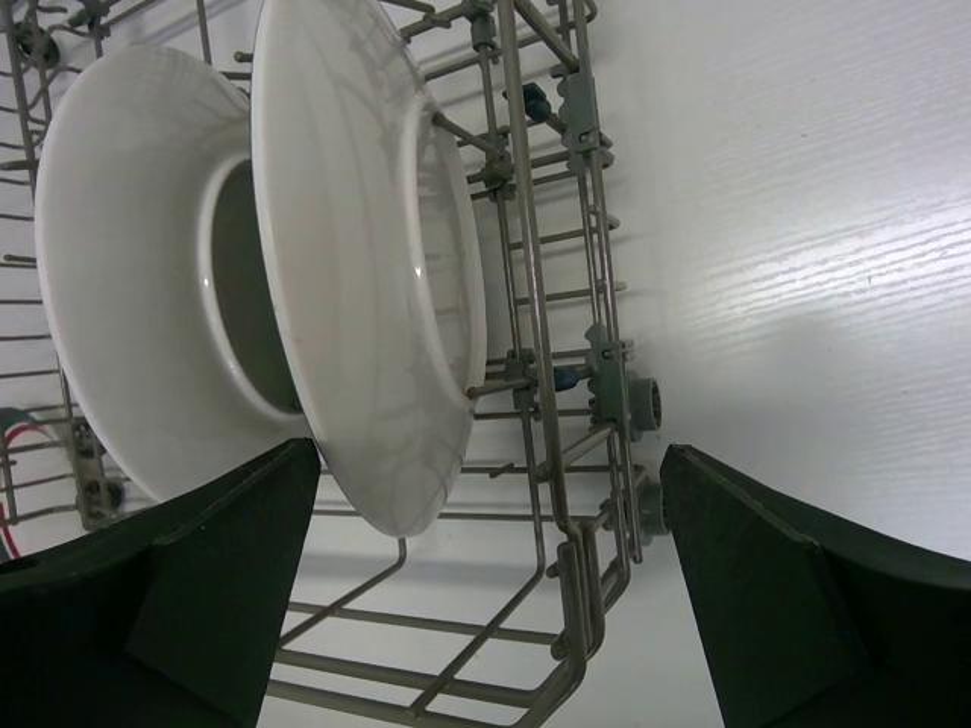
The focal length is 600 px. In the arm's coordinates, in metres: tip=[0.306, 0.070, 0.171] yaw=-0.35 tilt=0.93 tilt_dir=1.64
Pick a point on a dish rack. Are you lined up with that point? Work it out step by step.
Dish rack: pixel (613, 395)
Spot straight below the gripper: (611, 416)
Gap right in the image: about 0.001 m
Gap up in the image: about 0.009 m
Image right, in the arm's axes = (cos(yaw), sin(yaw)) = (cos(-0.35), sin(-0.35)) = (0.939, -0.343)
Image up, in the arm's axes = (-sin(yaw), cos(yaw)) = (0.343, 0.939)
Move = gap right * image right + gap up * image up = 0.001 * (0.939, -0.343) + 0.009 * (0.343, 0.939) = (0.004, 0.008) m
Target = tip + move = (0.306, 0.070) + (0.004, 0.008) = (0.310, 0.078) m
Distance to move = sqrt(0.004^2 + 0.008^2) = 0.009 m
Lined up (within 0.02 m)? 0.009 < 0.02, so yes
